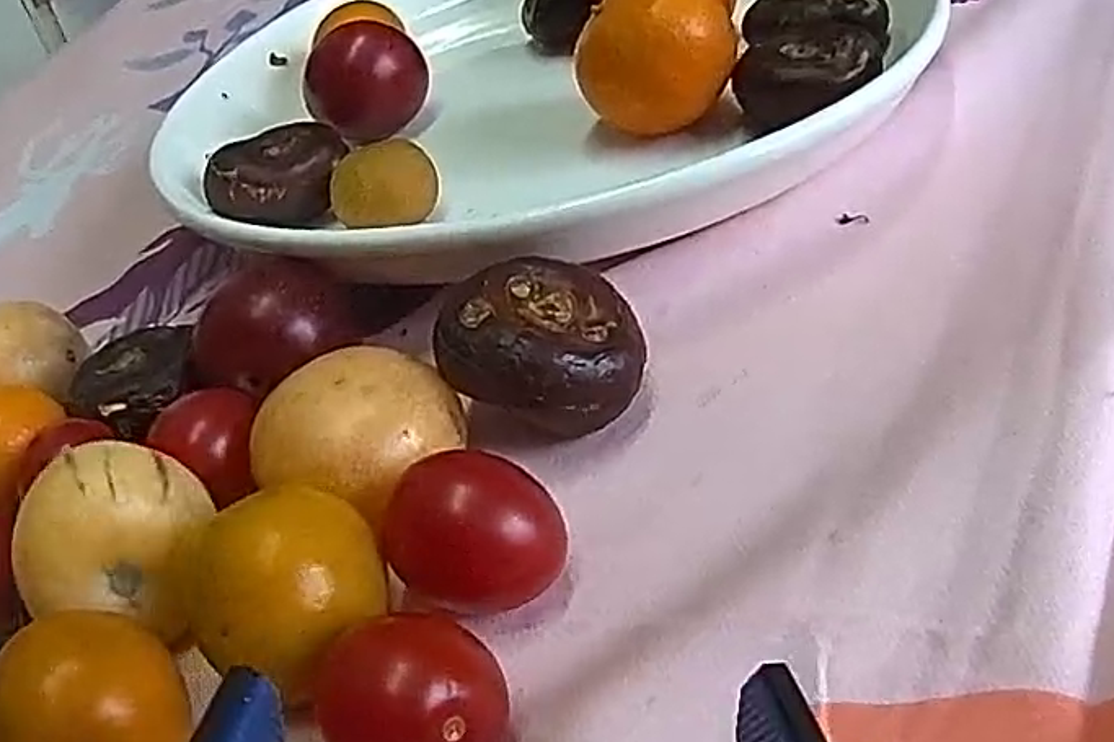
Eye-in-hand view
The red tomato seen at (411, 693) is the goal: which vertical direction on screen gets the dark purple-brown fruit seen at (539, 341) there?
Down
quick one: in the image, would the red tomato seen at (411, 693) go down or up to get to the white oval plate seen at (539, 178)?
Up
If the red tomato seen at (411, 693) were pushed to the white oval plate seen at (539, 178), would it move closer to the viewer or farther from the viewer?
Farther
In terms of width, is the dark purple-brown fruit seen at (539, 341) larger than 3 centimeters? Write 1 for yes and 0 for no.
1
